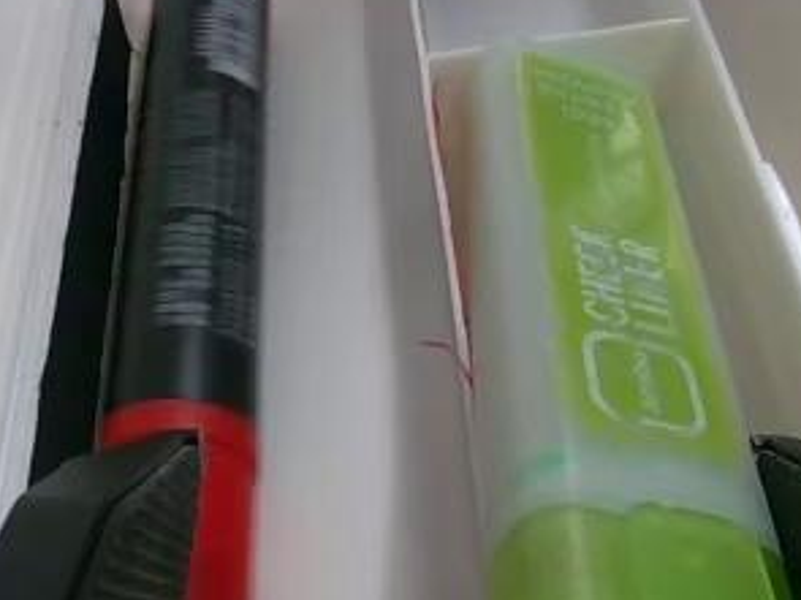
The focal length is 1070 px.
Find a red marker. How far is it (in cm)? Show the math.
Position in the image: (180, 359)
Edge pixels: (117, 334), (256, 337)
Span in the image = √((256 − 117)² + (337 − 334)²) = 139 px
Real span ≈ 1.6 cm
Distance from the camera = focal length × real span ÷ span in the image = 1070 × 1.6 ÷ 139 = 12.3 cm
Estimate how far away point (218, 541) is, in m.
0.11
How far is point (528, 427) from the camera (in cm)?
9.5
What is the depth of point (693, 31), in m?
0.14
